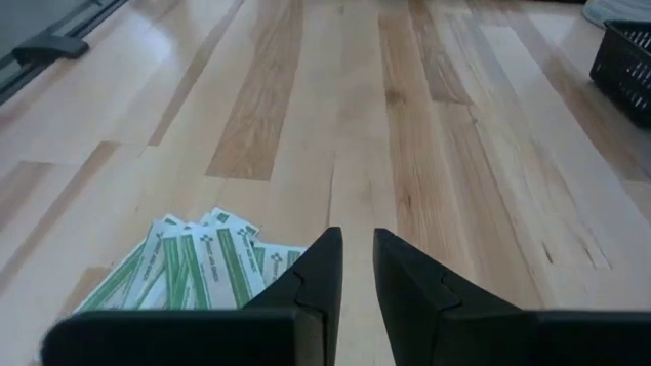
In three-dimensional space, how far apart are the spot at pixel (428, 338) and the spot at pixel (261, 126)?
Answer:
9.3 inches
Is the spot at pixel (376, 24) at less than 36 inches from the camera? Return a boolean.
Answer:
true
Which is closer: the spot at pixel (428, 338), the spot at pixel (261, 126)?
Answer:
the spot at pixel (428, 338)
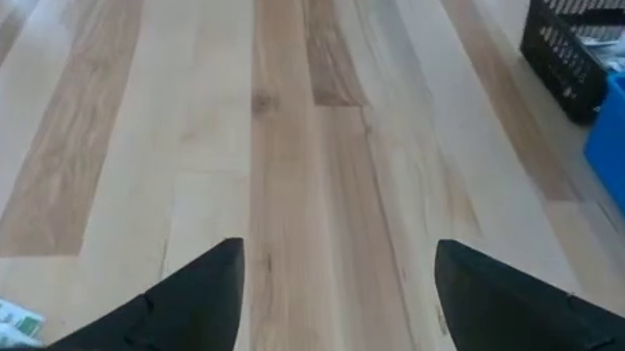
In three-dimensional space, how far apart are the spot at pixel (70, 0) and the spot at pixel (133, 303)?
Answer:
15.3 inches
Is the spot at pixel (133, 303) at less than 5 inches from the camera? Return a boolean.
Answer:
true
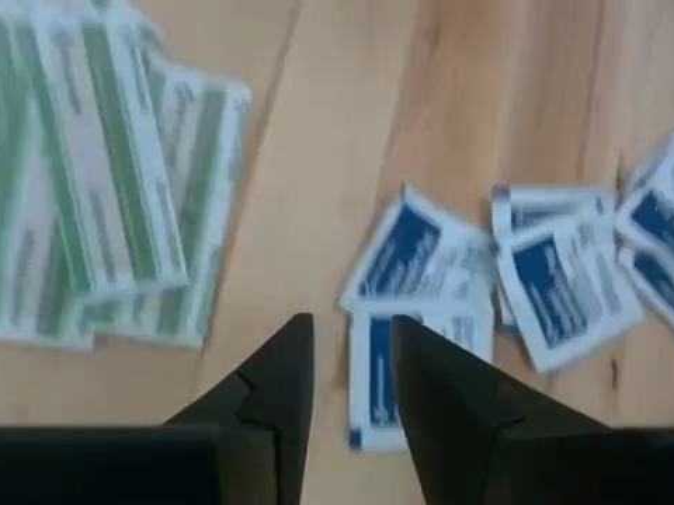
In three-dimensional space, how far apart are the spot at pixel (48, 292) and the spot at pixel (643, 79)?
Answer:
9.5 inches
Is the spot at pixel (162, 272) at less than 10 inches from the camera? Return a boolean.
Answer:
true
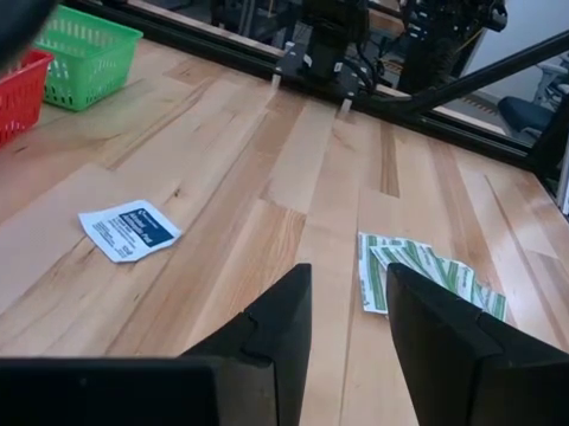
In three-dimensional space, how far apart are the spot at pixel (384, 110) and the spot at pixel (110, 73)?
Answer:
14.2 inches
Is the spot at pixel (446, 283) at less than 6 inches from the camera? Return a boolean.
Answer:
false
